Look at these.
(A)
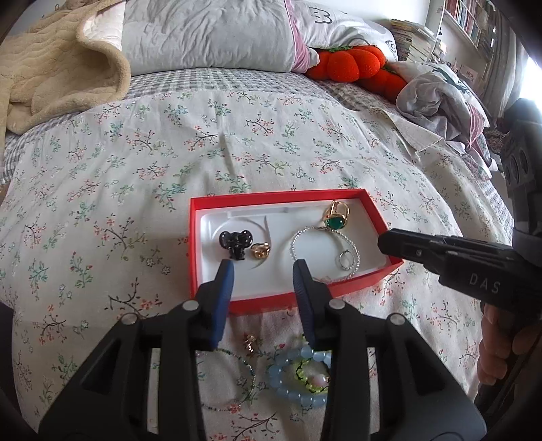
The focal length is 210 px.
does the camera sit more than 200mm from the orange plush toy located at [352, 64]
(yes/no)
Yes

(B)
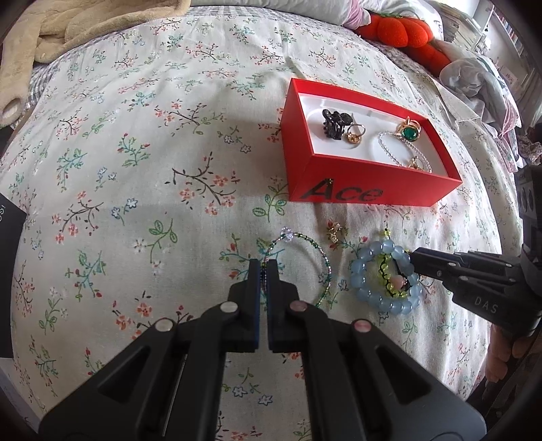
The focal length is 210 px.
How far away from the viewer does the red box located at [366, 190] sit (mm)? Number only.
150

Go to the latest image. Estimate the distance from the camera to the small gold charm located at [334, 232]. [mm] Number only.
159

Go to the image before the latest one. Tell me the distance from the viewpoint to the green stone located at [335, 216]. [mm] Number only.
179

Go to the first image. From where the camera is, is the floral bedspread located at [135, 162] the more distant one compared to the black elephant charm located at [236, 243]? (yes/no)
Yes

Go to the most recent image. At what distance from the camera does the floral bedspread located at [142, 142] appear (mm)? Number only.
165

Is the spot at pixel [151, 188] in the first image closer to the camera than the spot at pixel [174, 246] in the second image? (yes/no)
No

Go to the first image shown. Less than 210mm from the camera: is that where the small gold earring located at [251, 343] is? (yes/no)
Yes

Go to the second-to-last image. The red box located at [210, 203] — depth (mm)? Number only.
178

